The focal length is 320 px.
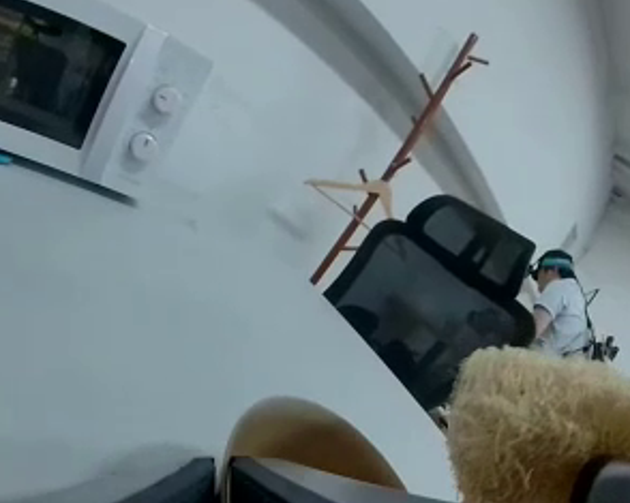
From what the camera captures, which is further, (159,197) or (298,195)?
(298,195)

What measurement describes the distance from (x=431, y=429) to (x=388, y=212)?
839 millimetres

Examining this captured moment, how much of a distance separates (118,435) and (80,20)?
0.49 m

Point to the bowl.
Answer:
(316,444)

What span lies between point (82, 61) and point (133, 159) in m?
0.16

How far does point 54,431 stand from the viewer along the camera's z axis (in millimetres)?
113

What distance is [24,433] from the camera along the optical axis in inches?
3.92

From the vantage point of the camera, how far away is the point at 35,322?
161 millimetres

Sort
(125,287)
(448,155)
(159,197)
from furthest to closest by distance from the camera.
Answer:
(448,155) → (159,197) → (125,287)

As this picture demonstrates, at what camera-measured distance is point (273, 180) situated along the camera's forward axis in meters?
1.17

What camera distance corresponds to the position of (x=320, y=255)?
148.7 cm

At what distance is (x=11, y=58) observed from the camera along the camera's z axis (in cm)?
27.9

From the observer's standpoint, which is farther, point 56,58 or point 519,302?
point 519,302

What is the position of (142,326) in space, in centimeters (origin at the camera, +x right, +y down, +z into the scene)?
(-14.1, 6.1, 23.6)

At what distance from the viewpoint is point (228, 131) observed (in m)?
0.99

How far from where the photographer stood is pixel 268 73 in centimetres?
98.4

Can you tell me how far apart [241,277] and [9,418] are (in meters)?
0.39

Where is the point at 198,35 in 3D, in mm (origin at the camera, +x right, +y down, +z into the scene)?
(-291, -628, 813)
